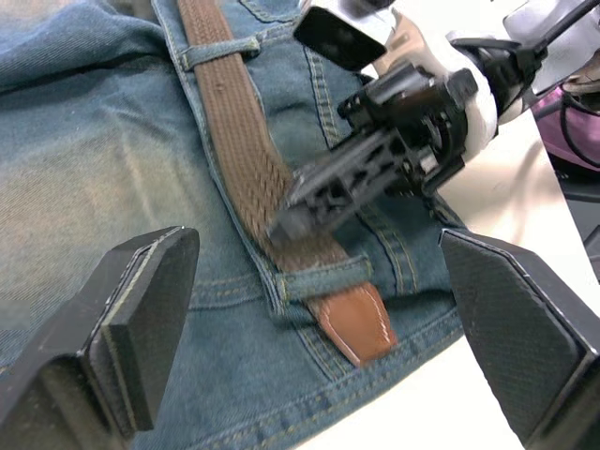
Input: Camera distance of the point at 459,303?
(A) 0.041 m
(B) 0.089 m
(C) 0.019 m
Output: B
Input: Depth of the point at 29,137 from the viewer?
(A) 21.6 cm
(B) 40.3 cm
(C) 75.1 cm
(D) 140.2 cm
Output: A
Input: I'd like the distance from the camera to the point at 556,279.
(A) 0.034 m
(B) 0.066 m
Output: B
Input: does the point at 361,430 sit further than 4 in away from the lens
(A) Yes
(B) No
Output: A
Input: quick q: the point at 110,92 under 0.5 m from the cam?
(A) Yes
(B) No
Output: A
